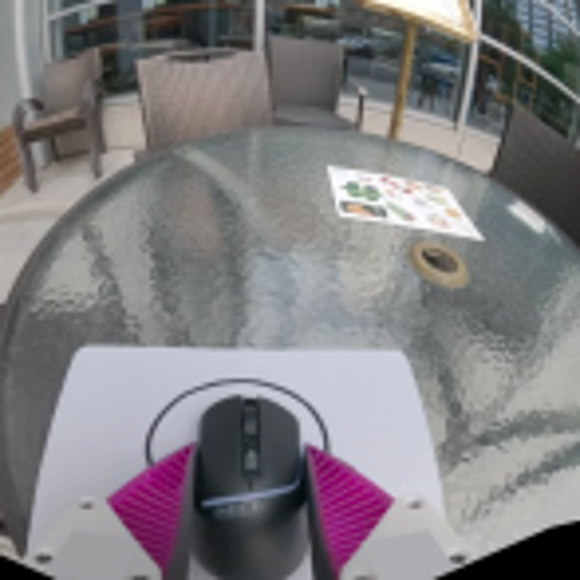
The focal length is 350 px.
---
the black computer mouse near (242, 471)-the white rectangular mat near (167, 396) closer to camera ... The black computer mouse.
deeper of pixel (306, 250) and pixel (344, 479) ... Pixel (306, 250).
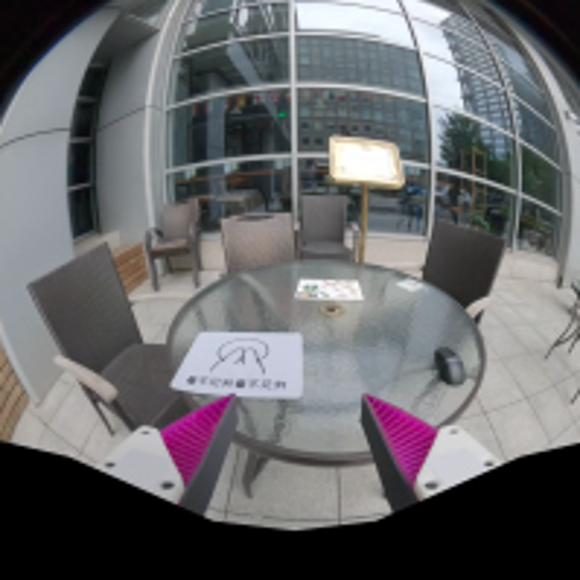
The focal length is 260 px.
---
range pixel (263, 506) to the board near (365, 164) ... 1.780m.
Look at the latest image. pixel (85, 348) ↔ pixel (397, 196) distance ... 3.613m.
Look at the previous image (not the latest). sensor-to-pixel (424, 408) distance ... 0.236m.
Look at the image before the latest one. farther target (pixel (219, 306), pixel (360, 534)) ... Pixel (219, 306).
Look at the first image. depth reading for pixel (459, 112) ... 2.525m.
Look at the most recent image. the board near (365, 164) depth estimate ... 1.298m.
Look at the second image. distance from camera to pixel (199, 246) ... 3.144m.
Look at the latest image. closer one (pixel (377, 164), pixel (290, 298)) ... Pixel (290, 298).
